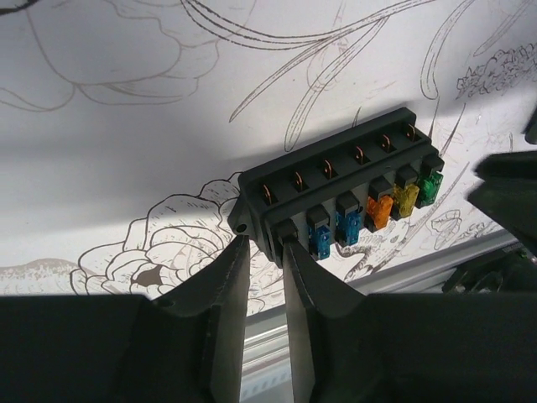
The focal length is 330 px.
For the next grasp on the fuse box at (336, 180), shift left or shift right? Right
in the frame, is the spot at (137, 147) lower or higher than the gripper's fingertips Higher
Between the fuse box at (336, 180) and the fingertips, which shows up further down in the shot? The fingertips
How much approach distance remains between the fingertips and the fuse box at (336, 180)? Approximately 1.7 centimeters
